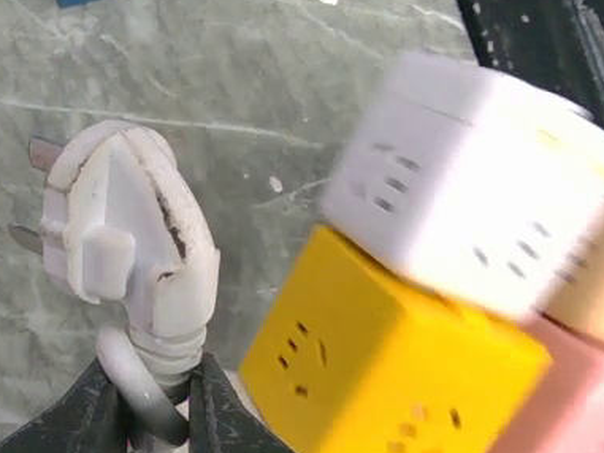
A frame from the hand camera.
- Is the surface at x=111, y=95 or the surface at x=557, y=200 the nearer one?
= surface at x=557, y=200
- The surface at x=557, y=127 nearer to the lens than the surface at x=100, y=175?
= Nope
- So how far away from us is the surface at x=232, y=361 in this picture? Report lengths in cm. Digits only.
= 31.5
